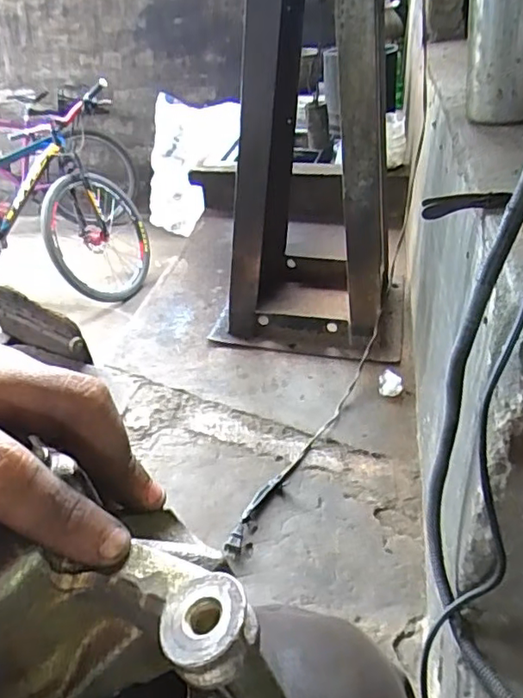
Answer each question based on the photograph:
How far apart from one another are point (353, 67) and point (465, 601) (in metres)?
0.877

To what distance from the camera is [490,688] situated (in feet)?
1.590

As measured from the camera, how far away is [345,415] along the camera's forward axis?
1095 millimetres

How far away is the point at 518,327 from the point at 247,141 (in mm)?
871

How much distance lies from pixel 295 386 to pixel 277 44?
26.01 inches

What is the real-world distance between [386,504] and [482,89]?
0.631 m

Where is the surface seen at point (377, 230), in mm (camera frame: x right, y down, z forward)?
(228, -233, 1129)

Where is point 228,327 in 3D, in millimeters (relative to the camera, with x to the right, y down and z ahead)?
(-76, -50, 1347)

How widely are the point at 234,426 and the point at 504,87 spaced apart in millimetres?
699

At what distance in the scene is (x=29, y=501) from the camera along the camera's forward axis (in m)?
0.153

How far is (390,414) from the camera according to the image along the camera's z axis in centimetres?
109.8

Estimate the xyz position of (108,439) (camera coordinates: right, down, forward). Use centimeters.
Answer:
(-4.8, 2.8, 18.2)

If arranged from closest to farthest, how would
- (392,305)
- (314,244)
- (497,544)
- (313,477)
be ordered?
(497,544)
(313,477)
(392,305)
(314,244)

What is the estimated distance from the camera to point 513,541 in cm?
48.3

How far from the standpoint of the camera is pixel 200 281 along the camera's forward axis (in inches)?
62.64

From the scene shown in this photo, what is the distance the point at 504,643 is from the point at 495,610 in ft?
0.090

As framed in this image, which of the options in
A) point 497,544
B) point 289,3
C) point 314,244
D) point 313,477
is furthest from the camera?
point 314,244

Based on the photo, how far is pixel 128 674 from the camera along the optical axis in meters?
0.172

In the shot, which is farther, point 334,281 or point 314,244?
point 314,244

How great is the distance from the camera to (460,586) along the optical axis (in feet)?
1.730

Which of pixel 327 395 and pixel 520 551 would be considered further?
pixel 327 395

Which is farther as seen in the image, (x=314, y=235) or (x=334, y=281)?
(x=314, y=235)

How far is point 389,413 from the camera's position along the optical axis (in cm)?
110.5
